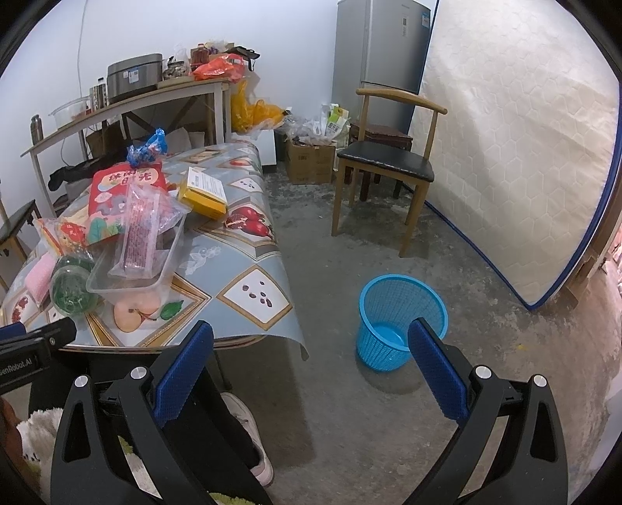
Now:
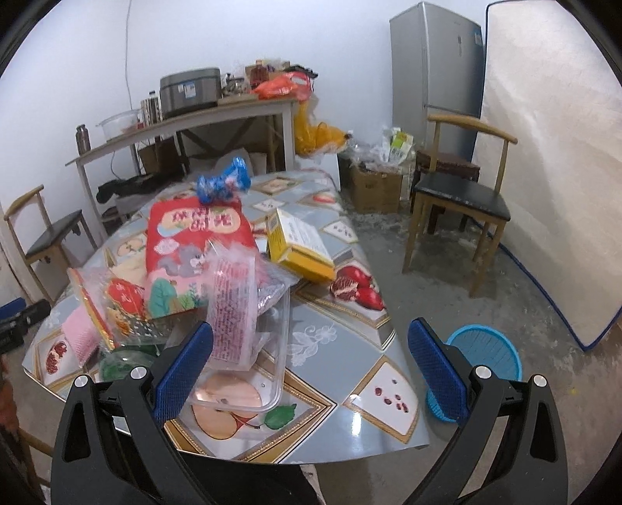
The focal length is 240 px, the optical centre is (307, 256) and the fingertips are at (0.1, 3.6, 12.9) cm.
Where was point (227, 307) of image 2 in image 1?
[137, 226]
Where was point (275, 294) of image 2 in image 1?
[172, 219]
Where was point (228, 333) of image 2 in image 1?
[137, 246]
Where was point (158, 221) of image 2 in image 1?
[98, 181]
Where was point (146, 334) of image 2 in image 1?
[85, 256]
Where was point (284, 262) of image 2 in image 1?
[184, 198]
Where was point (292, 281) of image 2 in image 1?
[187, 210]
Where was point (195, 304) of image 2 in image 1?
[118, 231]
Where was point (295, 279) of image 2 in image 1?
[190, 210]
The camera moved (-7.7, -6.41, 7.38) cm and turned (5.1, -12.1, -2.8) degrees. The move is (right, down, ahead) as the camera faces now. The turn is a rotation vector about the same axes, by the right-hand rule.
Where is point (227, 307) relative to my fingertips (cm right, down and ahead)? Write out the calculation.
Same point in image 1: (137, 226)
Lens distortion: too large to triangulate
Estimated depth ≈ 19.0 cm
Right of the camera ≈ -6.7 cm
Down from the camera ≈ 4.2 cm
Offset = (right, down, depth) − fingertips = (-6.7, 4.2, 19.0) − (0.1, 3.6, 12.9) = (-6.8, 0.6, 6.1) cm
Between the fingers? no
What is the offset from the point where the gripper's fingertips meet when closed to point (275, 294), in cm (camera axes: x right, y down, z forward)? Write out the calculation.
Same point in image 1: (172, 219)
Lens distortion: too large to triangulate
Estimated depth ≈ 21.9 cm
Right of the camera = (x − centre x) × depth / focal length = (275 − 307) × 21.9 / 240 = -2.9 cm
Down from the camera = (y − centre y) × depth / focal length = (294 − 256) × 21.9 / 240 = 3.5 cm
Offset = (right, down, depth) − fingertips = (-2.9, 3.5, 21.9) − (0.1, 3.6, 12.9) = (-3.0, -0.1, 9.0) cm
Between the fingers? no
